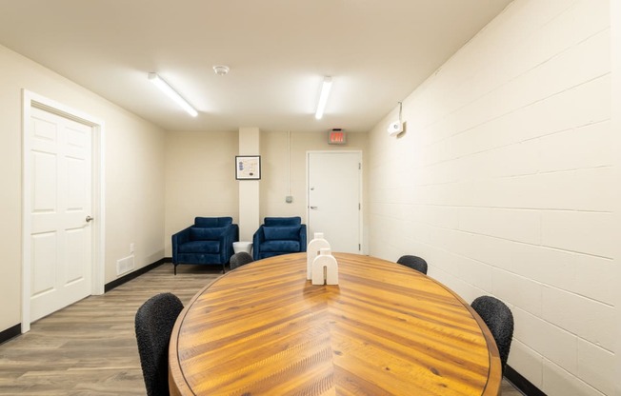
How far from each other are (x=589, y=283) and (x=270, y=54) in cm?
278

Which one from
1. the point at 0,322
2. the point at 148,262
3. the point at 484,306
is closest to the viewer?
the point at 484,306

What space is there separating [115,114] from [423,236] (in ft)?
14.5

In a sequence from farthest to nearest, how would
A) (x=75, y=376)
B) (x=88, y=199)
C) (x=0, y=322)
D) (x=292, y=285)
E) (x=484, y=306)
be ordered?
(x=88, y=199) > (x=0, y=322) > (x=75, y=376) > (x=292, y=285) > (x=484, y=306)

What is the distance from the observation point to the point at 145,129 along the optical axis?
4605 millimetres

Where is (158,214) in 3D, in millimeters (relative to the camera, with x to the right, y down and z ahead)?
(-2846, 312, 5086)

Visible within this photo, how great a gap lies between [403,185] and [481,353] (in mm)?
3122

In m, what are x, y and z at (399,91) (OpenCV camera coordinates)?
(1.14, -1.36, 3.48)

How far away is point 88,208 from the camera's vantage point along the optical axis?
3424 mm

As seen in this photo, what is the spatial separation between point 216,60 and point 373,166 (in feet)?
11.0

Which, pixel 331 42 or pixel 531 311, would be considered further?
pixel 331 42

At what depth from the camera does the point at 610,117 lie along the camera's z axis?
1.25m

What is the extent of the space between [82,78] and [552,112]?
4270mm

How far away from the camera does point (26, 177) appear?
2527mm

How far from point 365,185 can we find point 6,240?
497cm

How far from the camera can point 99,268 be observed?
3477mm

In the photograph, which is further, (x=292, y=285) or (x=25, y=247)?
(x=25, y=247)

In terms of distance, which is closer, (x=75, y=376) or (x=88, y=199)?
(x=75, y=376)

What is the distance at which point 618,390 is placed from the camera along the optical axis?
121 cm

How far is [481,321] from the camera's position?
98 cm

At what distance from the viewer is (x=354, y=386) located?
0.64 m

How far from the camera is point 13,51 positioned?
2.45m

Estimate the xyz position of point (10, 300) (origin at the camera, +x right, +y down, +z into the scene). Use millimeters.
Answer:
(-2607, 891, 2363)
